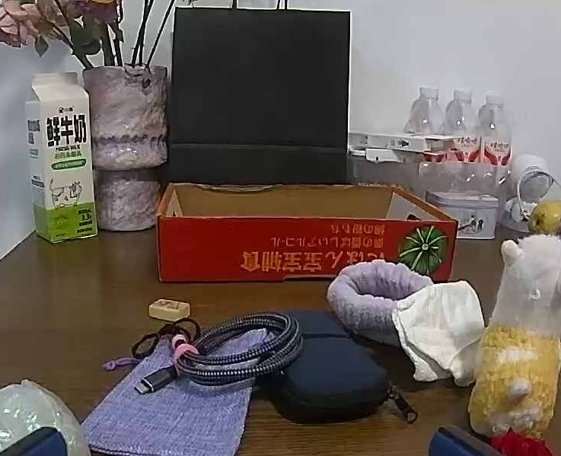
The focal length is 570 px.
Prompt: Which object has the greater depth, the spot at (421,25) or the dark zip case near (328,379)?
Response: the spot at (421,25)

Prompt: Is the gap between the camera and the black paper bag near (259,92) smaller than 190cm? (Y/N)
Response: Y

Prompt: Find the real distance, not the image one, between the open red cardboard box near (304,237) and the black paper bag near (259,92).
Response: 28.4cm

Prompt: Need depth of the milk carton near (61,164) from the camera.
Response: 72.1cm

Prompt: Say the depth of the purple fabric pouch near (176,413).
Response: 33.8cm

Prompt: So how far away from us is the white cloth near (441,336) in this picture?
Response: 39.0cm

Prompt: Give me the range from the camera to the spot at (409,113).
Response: 92.2cm

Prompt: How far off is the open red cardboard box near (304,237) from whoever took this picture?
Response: 58.9cm

